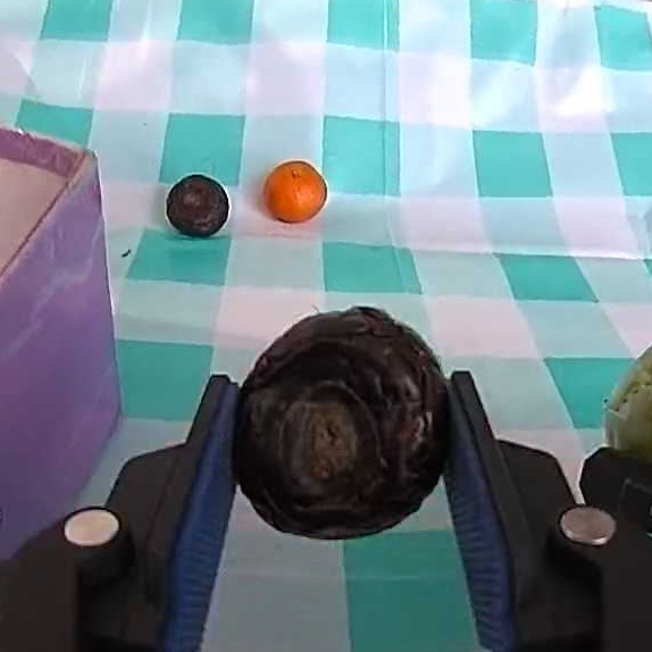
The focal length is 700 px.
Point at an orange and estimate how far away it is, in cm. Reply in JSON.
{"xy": [293, 190], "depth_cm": 45.7}
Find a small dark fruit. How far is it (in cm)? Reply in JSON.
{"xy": [197, 205], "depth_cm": 43.4}
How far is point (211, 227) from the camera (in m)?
0.44
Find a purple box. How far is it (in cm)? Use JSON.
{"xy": [30, 341], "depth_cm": 18.5}
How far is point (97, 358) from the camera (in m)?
0.25
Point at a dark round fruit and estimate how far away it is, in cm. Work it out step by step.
Position in the image: (344, 437)
Opposite edges: (339, 311), (339, 540)
Size in the image = 540 - 311 = 229 px
Actual size: about 3.9 cm
Distance = focal length * actual size / size in the image = 700 * 3.9 / 229 = 11.9 cm
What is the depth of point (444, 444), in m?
0.11
